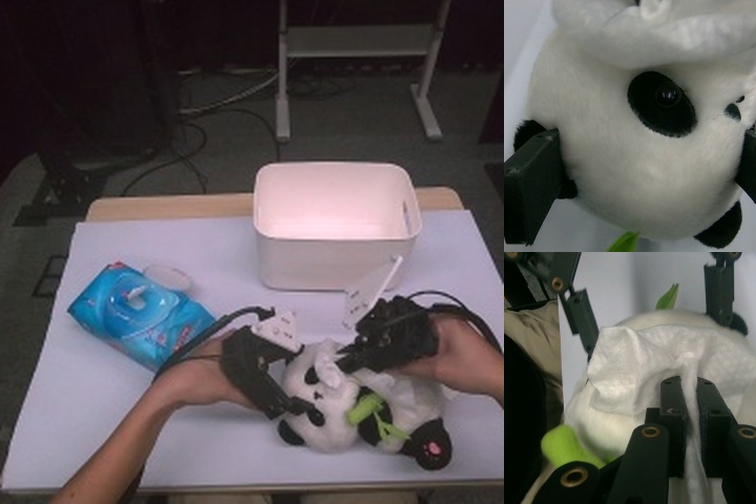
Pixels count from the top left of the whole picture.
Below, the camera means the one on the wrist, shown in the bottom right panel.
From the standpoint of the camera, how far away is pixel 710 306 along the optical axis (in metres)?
0.154

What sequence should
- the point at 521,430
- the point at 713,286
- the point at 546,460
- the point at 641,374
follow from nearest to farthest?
the point at 641,374
the point at 713,286
the point at 521,430
the point at 546,460

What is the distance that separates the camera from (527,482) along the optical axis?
32.3 cm

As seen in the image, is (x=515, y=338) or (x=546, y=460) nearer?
(x=546, y=460)

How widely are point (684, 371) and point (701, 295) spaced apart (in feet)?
0.559

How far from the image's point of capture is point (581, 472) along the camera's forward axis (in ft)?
0.192

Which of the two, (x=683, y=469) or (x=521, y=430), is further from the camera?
(x=521, y=430)

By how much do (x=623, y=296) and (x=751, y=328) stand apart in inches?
5.57

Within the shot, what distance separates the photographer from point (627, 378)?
9.9 centimetres

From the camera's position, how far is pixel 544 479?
0.333 metres

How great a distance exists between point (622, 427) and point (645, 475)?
50 mm

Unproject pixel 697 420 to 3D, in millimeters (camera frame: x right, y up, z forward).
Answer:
(26, -16, 84)

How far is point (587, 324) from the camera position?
14.7 cm

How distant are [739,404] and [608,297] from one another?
7.78 inches

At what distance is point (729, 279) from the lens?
136mm

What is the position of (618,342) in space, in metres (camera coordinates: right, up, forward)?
(-0.005, 0.016, 0.105)

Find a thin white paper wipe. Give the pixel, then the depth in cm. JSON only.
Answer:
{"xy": [671, 370], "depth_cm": 10.3}

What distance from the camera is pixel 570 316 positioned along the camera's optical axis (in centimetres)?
14.6
